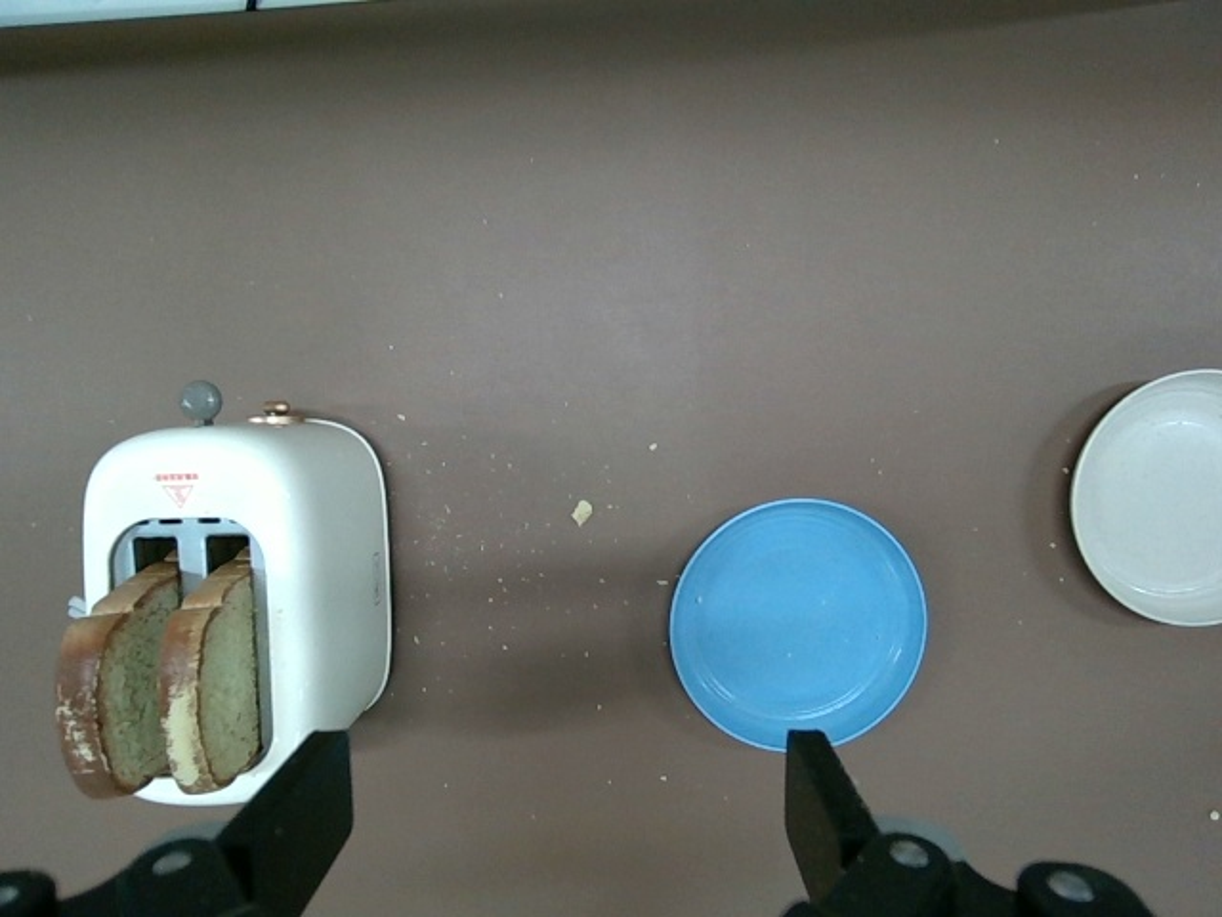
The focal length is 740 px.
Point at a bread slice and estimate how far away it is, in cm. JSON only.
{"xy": [210, 663], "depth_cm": 36.6}
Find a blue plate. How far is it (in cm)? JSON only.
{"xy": [799, 600], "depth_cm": 58.0}
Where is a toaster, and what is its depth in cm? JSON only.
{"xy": [287, 486], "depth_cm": 42.1}
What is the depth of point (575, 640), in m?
0.586
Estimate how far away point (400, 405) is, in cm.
57.2
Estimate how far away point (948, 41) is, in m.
0.558
